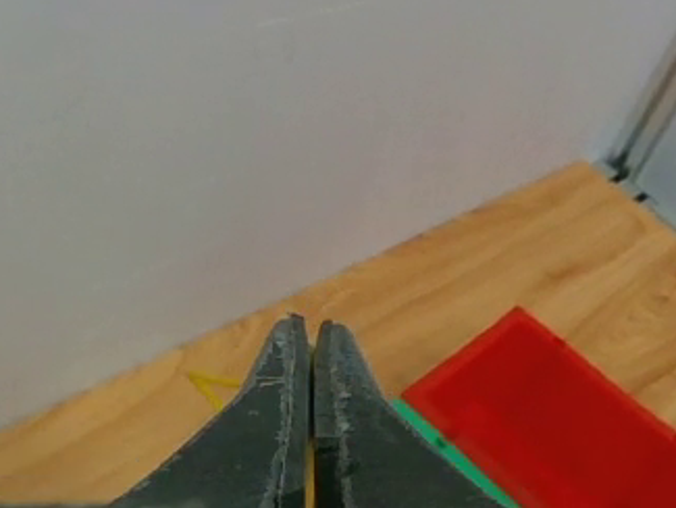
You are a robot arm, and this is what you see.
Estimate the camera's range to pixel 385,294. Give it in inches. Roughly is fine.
26 inches.
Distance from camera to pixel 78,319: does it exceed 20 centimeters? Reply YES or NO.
YES.
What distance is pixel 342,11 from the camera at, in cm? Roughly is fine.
47 centimeters.
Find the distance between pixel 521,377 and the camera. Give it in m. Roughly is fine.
0.58 meters.
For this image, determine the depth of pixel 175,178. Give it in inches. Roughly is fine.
18 inches.
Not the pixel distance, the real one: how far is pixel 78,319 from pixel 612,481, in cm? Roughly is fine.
34 centimeters.
